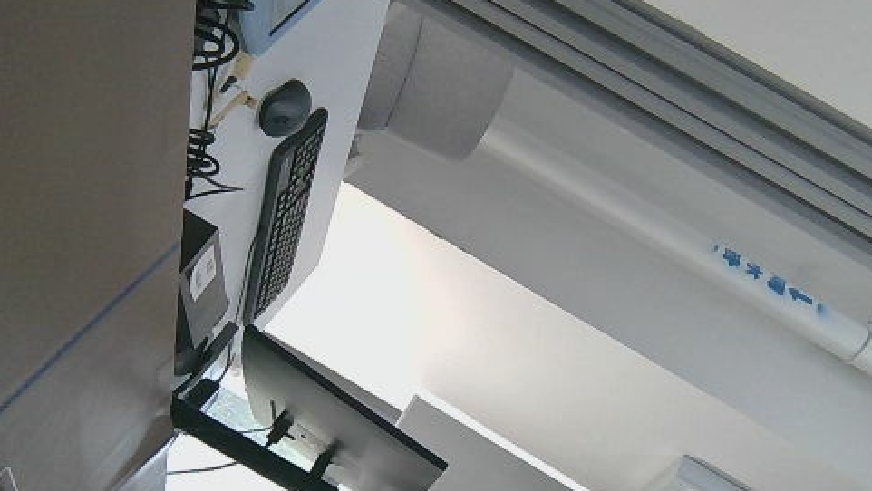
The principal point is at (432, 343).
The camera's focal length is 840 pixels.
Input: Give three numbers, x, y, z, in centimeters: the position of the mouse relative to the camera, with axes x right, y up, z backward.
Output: -19.5, 30.5, -110.7
